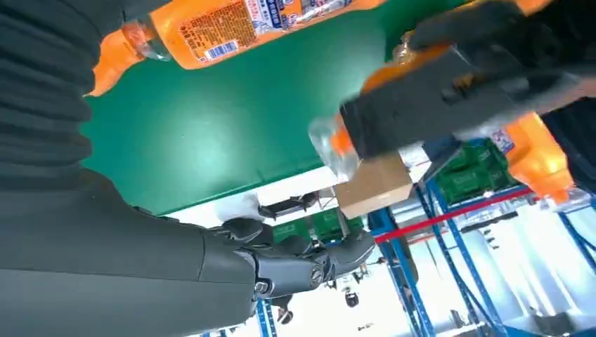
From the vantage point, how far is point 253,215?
1027 millimetres

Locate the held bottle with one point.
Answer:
(337, 144)

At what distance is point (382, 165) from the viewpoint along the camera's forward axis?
839 millimetres
